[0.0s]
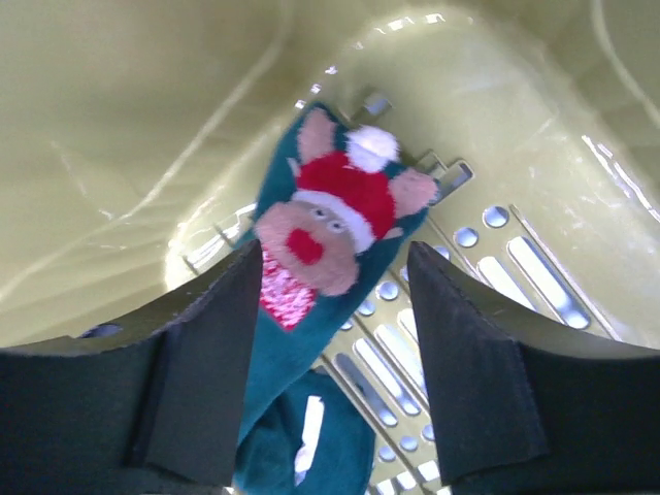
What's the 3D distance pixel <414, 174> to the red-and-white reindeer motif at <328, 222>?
42 mm
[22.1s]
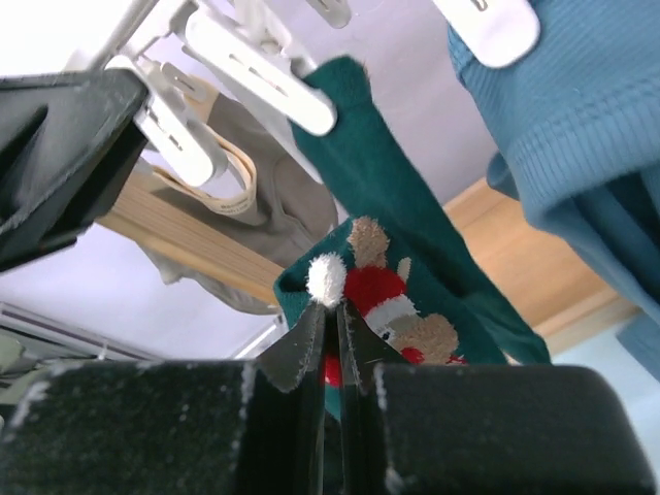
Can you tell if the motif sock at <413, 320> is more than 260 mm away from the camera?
nope
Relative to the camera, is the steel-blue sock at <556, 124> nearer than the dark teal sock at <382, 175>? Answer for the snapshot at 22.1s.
yep
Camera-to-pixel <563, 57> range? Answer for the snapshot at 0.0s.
157 mm
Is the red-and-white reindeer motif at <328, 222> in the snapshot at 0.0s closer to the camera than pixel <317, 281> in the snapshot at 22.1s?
nope
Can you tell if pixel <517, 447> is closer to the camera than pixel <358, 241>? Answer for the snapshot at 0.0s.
yep
